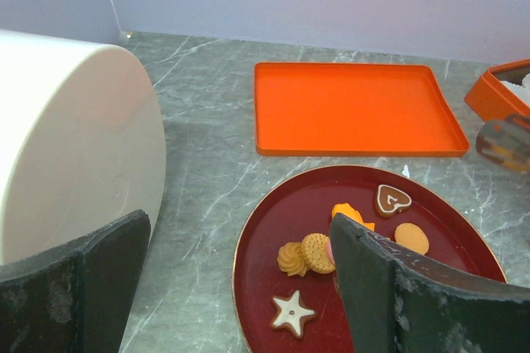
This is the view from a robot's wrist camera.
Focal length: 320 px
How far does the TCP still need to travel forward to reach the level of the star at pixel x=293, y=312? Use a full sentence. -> Along the gripper's pointing direction, the star at pixel x=293, y=312 lies ahead of the fingertips by 2.0 cm.
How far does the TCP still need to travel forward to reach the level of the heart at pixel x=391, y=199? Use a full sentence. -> Along the gripper's pointing direction, the heart at pixel x=391, y=199 lies ahead of the fingertips by 16.2 cm.
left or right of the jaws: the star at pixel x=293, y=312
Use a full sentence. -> Horizontally, the star at pixel x=293, y=312 is offset from the gripper to the right.
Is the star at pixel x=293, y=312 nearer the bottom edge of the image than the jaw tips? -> Yes.
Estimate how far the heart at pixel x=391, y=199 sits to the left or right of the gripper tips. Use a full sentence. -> Lining my fingers up with the heart at pixel x=391, y=199 takes a sideways move of 18.8 cm to the right.
